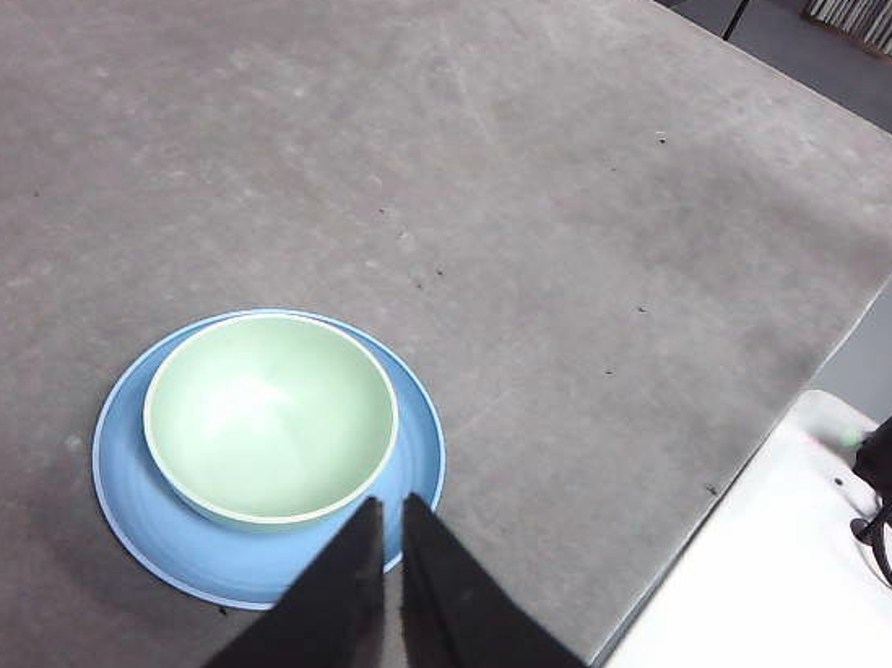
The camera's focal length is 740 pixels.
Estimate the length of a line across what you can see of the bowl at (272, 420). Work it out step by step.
Physical span ≈ 14.1 cm
Opposite edges: (143, 420), (397, 420)
Span in pixels = 397 - 143 = 254 px
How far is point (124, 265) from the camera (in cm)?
52.9
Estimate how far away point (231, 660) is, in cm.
7.6
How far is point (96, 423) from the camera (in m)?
0.446
